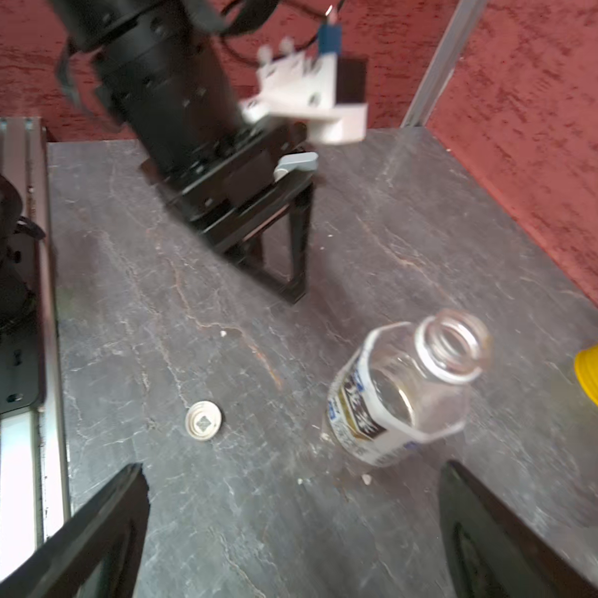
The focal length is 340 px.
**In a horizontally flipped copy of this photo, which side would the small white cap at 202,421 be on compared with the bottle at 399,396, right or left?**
Right

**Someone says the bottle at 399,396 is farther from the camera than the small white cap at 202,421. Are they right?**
No

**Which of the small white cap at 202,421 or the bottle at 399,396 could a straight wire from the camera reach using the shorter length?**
The bottle

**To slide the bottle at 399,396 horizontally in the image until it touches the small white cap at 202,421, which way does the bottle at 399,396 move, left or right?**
Left

